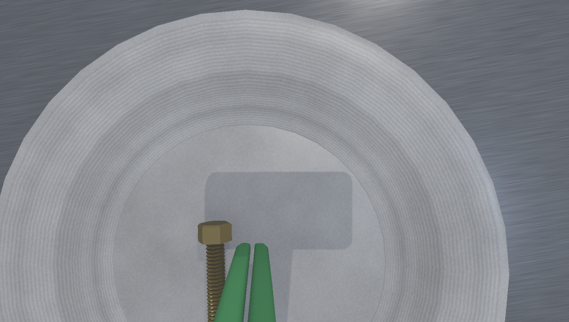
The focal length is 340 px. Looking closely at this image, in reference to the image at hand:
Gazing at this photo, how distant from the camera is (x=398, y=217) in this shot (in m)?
0.143

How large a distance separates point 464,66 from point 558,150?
55mm

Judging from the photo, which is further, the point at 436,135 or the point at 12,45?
the point at 12,45

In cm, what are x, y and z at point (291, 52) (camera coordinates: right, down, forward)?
(0.3, -4.4, 13.8)

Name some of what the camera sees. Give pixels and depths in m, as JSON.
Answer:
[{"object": "bolt", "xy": [215, 259], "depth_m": 0.139}, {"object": "plate", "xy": [259, 162], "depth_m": 0.148}]

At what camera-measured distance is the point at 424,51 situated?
0.493 feet

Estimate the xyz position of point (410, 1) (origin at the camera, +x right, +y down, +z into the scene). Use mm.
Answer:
(57, -72, 150)

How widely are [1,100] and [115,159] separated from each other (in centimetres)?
6.5

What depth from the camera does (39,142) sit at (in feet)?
0.452

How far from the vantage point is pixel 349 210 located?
147mm

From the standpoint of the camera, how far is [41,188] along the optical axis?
14.0 centimetres

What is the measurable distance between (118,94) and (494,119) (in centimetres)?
16.3

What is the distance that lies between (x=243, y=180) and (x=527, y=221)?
0.416 ft

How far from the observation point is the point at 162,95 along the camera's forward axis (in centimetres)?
14.2

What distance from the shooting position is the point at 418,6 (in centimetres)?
15.0

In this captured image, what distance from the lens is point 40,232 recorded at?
0.141 metres
